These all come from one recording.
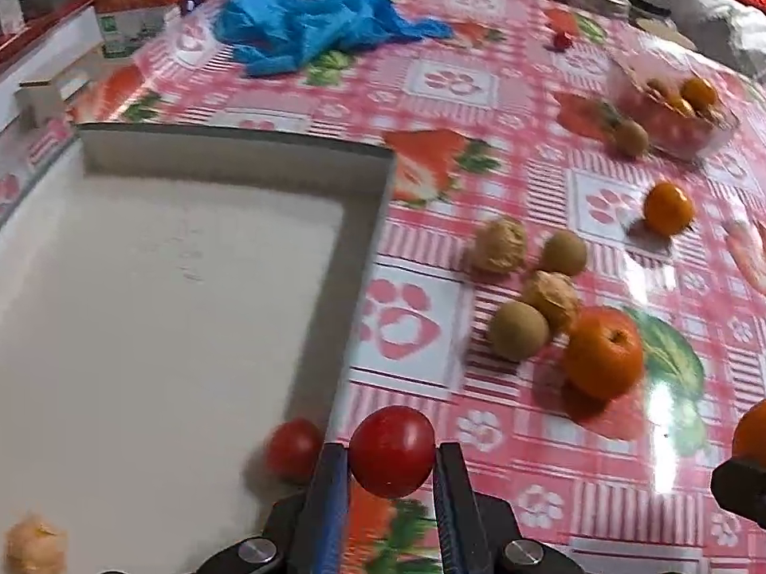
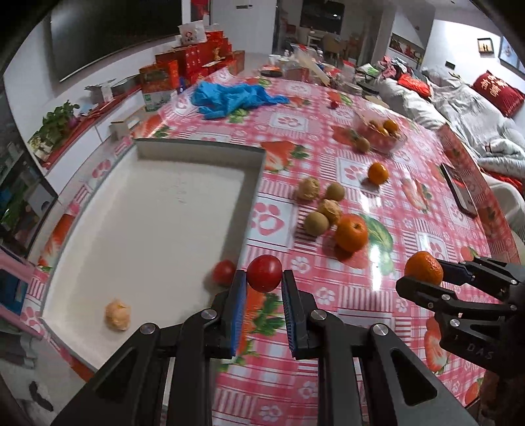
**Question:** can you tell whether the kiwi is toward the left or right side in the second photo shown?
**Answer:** right

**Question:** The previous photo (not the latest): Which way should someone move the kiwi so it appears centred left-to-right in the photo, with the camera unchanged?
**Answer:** left

